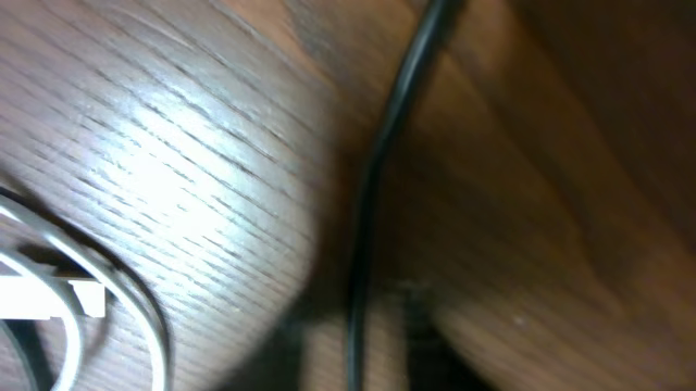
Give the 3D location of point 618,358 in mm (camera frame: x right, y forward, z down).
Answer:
(85, 108, 51)

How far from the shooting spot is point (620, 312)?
0.330 feet

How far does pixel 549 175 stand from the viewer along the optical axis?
0.084 m

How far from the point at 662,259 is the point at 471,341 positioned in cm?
5.6

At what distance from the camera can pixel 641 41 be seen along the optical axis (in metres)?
0.072

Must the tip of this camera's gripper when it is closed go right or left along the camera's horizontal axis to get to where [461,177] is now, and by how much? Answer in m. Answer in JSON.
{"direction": "right", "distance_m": 0.028}

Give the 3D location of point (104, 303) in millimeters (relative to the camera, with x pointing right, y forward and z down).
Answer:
(-65, 95, 30)

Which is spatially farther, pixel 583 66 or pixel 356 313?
pixel 356 313

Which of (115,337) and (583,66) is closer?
(583,66)

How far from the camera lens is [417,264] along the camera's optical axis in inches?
3.66

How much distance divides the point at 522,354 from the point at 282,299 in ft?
0.246

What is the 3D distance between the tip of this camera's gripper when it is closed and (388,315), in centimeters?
1.4

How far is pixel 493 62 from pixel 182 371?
0.121m

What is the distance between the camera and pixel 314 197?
8.5 cm

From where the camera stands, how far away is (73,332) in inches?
3.61

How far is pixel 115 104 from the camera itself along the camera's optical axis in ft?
0.248

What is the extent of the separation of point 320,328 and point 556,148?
0.077m

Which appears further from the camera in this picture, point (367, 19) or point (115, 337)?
point (115, 337)

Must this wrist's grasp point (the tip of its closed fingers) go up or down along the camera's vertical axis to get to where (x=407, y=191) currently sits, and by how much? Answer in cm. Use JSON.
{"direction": "up", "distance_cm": 3.5}

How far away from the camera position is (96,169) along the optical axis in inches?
3.21

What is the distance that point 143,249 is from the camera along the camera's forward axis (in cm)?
9.0

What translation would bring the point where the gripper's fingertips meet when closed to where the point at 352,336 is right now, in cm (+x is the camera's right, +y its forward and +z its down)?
(0.3, 0.7, 0.6)

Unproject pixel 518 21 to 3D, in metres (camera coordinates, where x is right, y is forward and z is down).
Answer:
(0.035, 0.070, -0.035)

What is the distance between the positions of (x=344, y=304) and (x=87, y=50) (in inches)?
3.31
